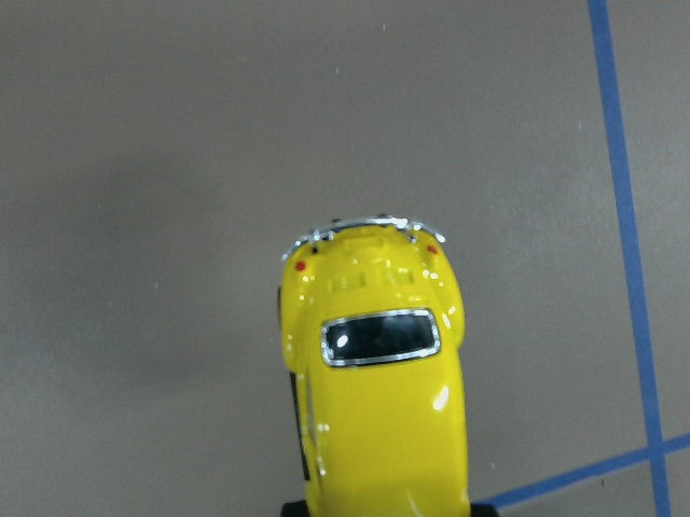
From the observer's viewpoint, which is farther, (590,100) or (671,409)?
(671,409)

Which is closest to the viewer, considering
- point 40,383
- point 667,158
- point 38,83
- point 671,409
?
point 38,83

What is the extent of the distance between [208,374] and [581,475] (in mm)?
236

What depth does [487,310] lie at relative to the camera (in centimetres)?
28.1

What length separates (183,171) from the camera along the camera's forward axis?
0.807 feet

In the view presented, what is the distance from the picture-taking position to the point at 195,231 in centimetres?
25.2

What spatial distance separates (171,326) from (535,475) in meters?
0.233

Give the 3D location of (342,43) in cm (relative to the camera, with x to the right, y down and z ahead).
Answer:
(-0.1, -10.5, 24.5)

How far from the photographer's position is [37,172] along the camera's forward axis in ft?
0.785

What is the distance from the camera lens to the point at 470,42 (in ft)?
0.835

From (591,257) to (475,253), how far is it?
70 mm

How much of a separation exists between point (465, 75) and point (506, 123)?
3.3 cm

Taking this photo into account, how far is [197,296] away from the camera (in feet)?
0.850

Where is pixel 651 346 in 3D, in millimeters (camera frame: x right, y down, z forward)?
(186, 54, 301)

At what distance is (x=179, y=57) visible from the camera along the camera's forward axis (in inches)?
9.31

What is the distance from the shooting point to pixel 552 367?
293 millimetres

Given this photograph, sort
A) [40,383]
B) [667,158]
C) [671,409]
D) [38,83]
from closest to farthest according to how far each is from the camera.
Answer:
[38,83] → [40,383] → [667,158] → [671,409]

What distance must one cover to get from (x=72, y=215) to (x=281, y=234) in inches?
4.03

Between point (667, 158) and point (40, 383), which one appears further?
point (667, 158)

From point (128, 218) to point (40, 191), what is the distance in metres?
0.043

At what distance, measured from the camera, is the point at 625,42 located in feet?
0.876

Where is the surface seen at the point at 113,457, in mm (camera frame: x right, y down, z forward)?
(-125, 108, 267)

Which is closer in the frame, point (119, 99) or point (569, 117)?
point (119, 99)
